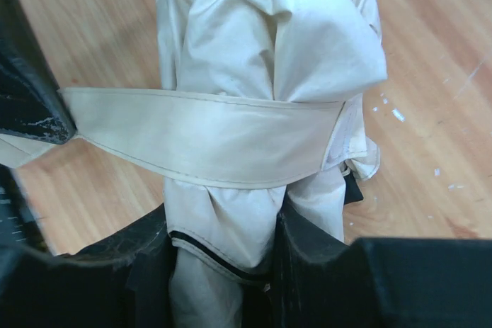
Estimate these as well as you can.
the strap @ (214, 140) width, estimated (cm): 2.9
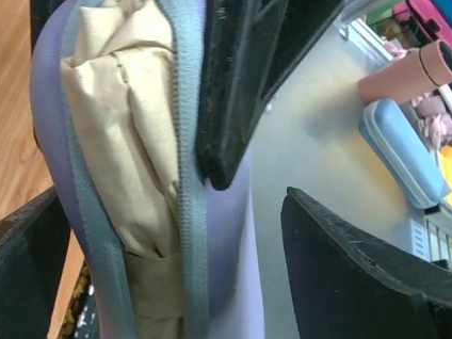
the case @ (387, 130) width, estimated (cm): 6.4
